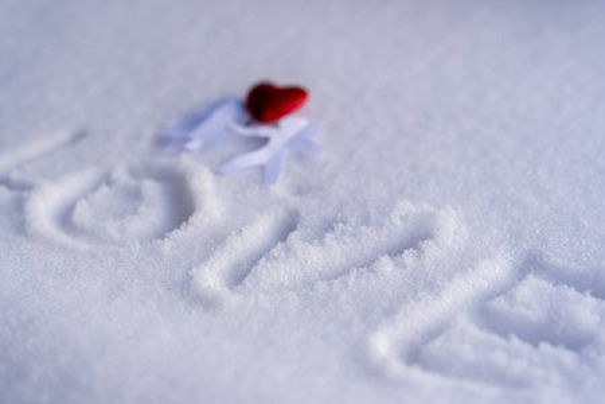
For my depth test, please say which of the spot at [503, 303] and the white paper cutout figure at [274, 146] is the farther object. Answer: the white paper cutout figure at [274, 146]
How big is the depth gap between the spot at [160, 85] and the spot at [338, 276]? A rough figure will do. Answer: 121 mm
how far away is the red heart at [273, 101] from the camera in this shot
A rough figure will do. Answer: 485 mm
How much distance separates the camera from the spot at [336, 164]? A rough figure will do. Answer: 456 mm
